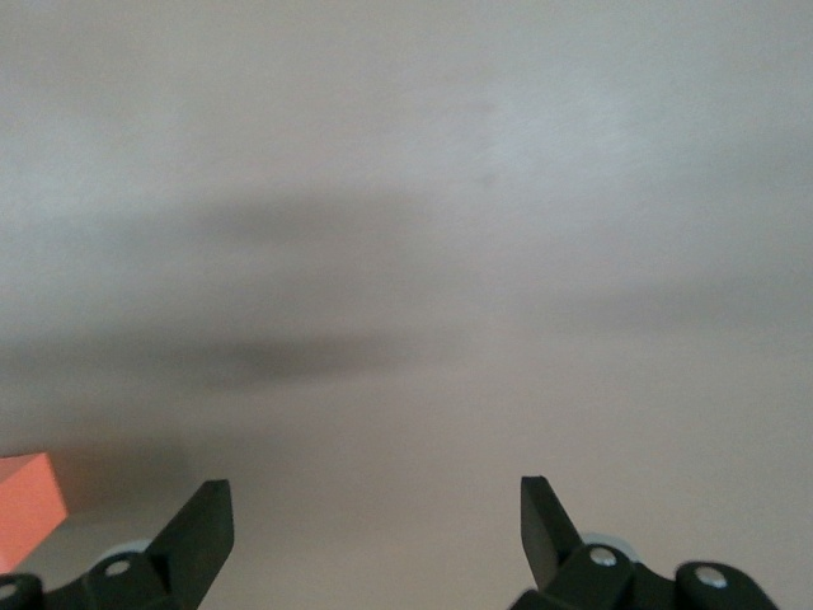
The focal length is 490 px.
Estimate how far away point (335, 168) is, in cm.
34.3
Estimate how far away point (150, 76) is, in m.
0.328
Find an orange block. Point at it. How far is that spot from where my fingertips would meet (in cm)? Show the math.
Where the fingertips would meet: at (377, 486), depth ≈ 16.4 cm
Orange block: at (32, 505), depth ≈ 37.4 cm
Ahead = object depth − fingertip depth = 37.4 − 16.4 = 21.0 cm
Right of the fingertips ≈ -27.9 cm
Down from the fingertips ≈ 9.2 cm
Distance = √(ahead² + right² + down²) = √(21.0² + (-27.9)² + 9.2²) = 36.1 cm
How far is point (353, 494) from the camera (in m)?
0.408
